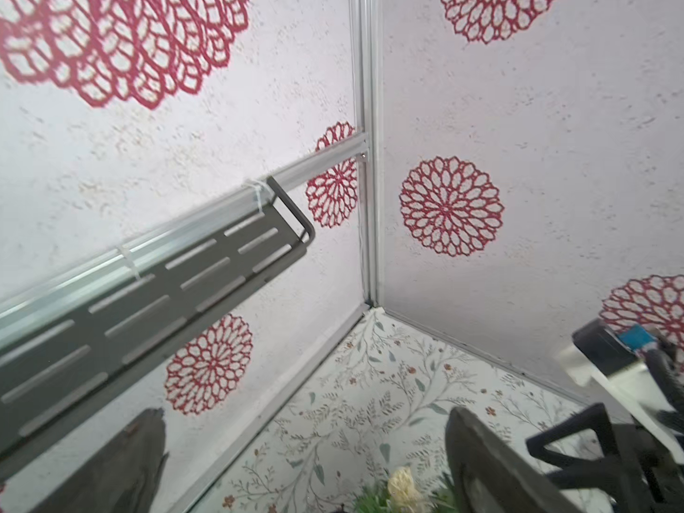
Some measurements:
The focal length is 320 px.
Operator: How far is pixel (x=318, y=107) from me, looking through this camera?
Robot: 50.9 cm.
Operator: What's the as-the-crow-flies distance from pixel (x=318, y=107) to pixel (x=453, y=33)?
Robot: 24.5 cm.
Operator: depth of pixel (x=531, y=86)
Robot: 49.5 cm.
